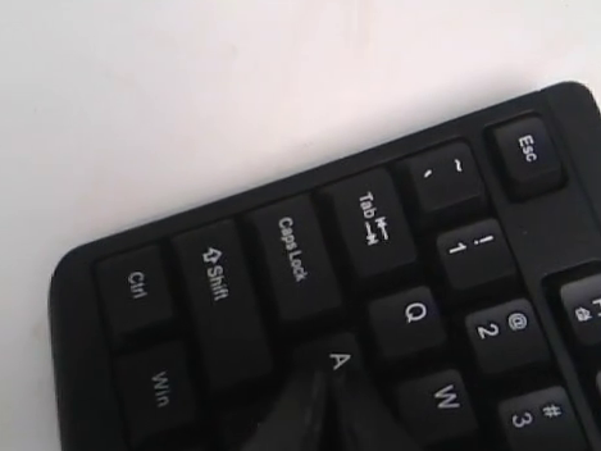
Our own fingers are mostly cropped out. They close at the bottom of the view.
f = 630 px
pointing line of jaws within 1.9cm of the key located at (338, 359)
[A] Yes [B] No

[A] Yes

